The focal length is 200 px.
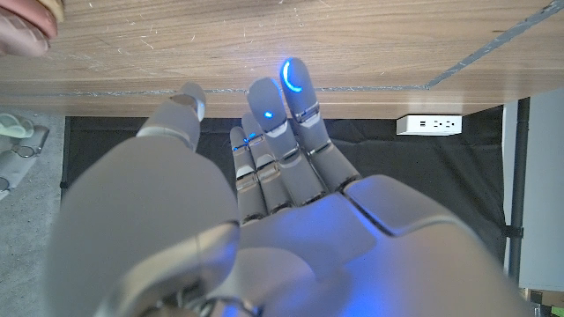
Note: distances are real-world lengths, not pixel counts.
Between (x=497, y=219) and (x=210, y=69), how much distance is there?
81.3cm

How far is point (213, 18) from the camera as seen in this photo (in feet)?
0.680

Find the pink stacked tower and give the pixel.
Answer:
(26, 22)

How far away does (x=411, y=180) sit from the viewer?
601 millimetres

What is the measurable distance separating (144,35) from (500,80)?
0.533 meters

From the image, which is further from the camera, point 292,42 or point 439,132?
point 439,132

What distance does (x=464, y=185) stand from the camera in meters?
0.573

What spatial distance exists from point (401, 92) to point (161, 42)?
1.357 feet

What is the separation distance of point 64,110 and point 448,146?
1.262 meters

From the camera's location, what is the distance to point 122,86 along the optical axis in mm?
430

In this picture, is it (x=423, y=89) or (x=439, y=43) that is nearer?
(x=439, y=43)

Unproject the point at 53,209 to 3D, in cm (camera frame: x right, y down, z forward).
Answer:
(-93.1, 17.6, 81.8)

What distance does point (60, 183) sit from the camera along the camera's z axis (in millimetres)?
835

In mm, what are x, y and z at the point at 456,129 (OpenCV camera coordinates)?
(489, -86, 540)

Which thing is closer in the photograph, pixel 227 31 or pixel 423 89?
pixel 227 31

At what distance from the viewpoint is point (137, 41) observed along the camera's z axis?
256 mm

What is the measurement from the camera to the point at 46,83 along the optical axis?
1.405 ft

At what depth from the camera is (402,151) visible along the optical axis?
60.8 cm
